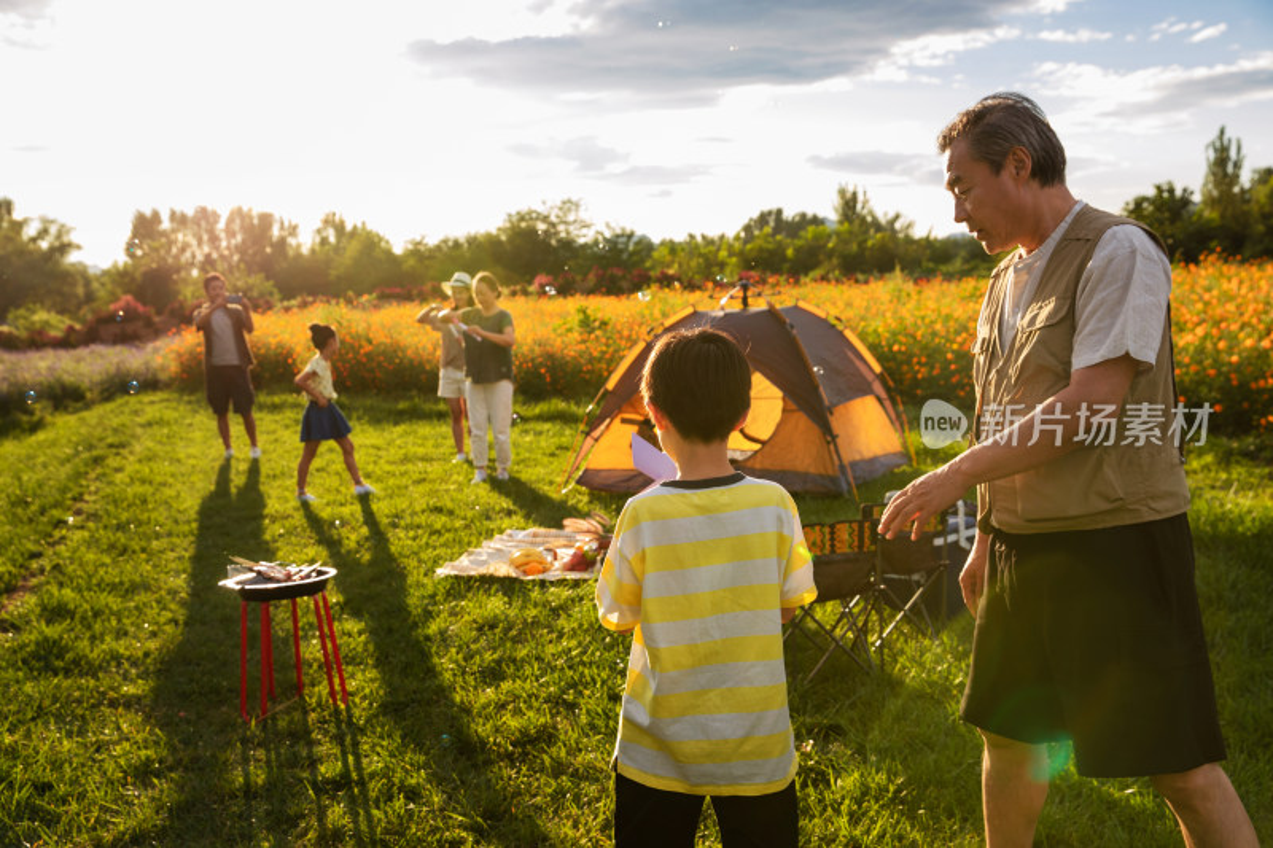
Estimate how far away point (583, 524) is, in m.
6.535
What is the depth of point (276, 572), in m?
3.899
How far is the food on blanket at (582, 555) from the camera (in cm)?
585.2
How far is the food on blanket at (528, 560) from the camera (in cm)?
572.7
